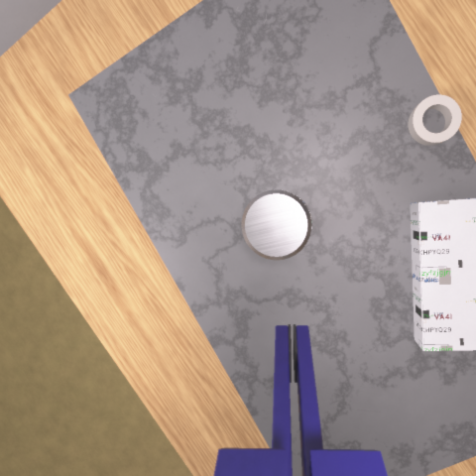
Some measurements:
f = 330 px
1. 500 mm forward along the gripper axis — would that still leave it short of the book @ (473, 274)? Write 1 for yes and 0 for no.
0
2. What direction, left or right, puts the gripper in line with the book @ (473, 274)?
right
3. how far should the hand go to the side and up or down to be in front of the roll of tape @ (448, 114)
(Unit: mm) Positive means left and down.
-187, -70
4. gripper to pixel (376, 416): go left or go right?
right
